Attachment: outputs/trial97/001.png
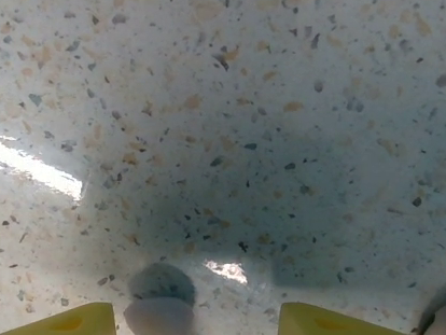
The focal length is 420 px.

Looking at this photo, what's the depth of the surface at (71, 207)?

0.098 m

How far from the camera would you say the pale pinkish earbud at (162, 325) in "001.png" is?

0.098 m

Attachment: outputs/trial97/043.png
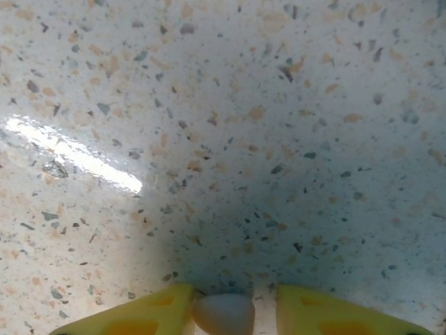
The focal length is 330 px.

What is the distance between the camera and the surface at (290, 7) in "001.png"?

0.085 m

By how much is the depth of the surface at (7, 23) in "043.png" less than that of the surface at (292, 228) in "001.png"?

0.029 m

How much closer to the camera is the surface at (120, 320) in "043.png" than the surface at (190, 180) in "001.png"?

0.026 m

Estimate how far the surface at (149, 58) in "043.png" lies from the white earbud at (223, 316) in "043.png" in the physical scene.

0.064 m

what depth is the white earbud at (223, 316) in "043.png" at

0.082 m

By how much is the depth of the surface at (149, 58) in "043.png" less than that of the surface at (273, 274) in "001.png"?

0.032 m

